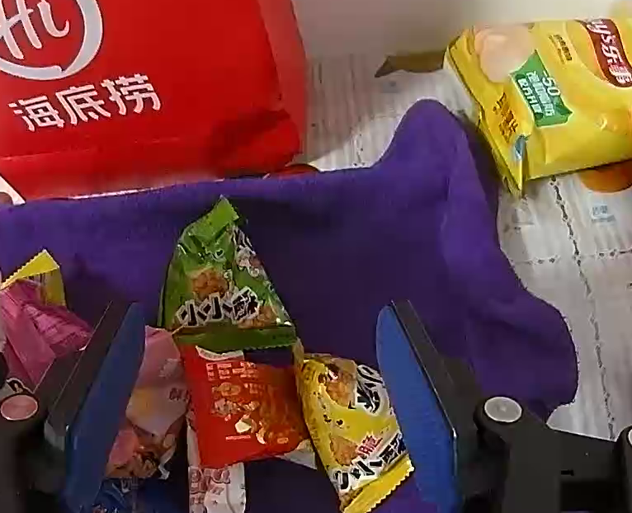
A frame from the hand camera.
Measured from the camera, the closer of pixel 162,375 and pixel 89,388 is pixel 89,388.
Pixel 68,247 has a depth from the camera of 0.292 metres.
Of the pair pixel 181,486 and pixel 128,189, the one farther out is pixel 128,189.
In this image, the depth of pixel 124,485 is roughly 0.203 metres.
